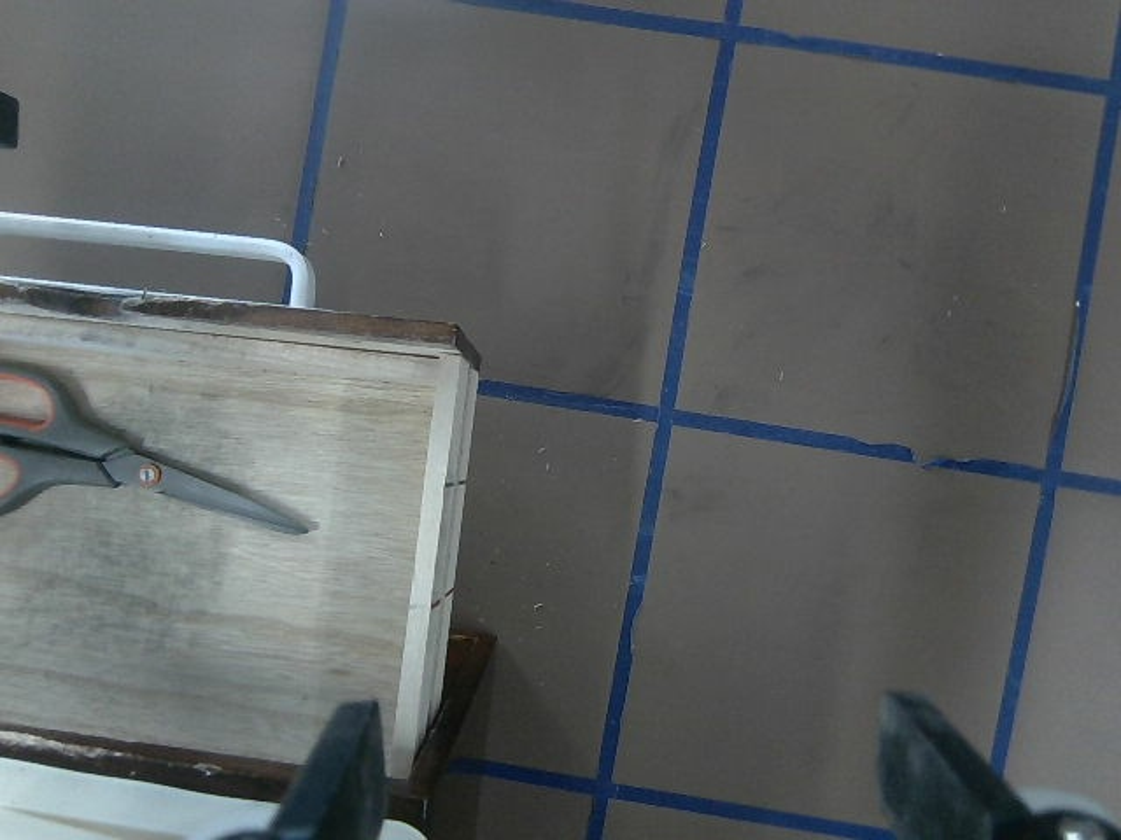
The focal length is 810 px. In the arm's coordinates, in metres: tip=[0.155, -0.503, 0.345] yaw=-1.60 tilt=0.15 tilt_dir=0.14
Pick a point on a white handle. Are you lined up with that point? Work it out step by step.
White handle: pixel (197, 240)
Spot straight below the gripper: (604, 540)
Gap right in the image: about -0.183 m
Gap up in the image: about 0.154 m
Image right, in the arm's axes = (cos(yaw), sin(yaw)) = (cos(-1.60), sin(-1.60)) = (-0.029, -1.000)
Image up, in the arm's axes = (-sin(yaw), cos(yaw)) = (1.000, -0.029)
Move = gap right * image right + gap up * image up = -0.183 * (-0.029, -1.000) + 0.154 * (1.000, -0.029) = (0.159, 0.179) m
Goal = tip + move = (0.155, -0.503) + (0.159, 0.179) = (0.314, -0.324) m
Distance to move = sqrt(0.159^2 + 0.179^2) = 0.239 m
Lined up (within 0.02 m)? 0.239 >= 0.02, so no
